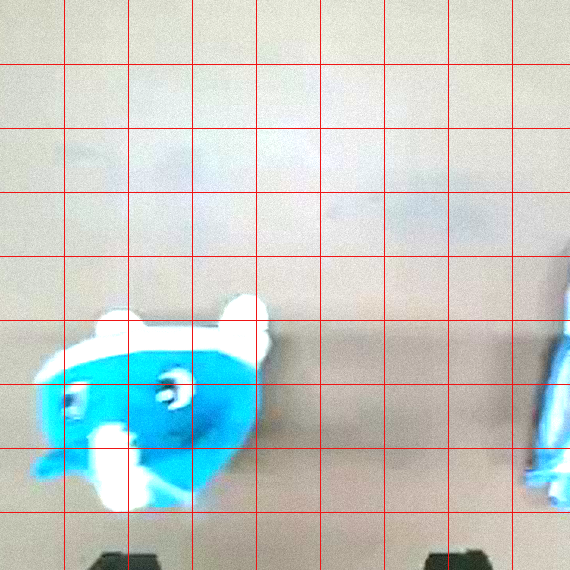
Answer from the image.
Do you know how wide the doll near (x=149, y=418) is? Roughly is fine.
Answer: 14 cm
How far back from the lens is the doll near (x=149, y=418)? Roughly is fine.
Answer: 35 cm
